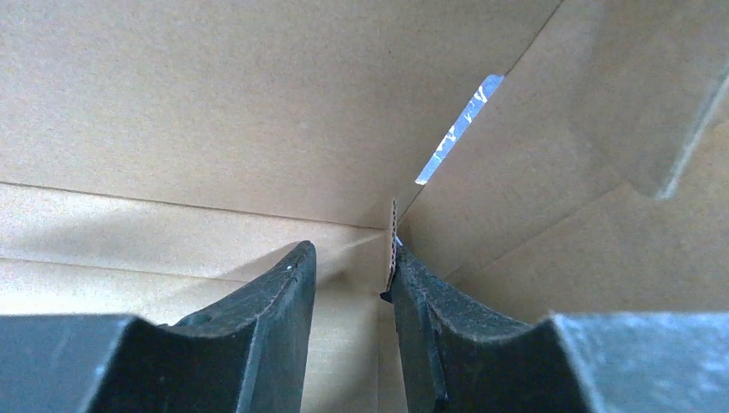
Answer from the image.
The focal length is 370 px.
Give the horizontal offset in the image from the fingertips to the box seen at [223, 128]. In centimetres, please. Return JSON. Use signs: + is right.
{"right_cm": -3.5}

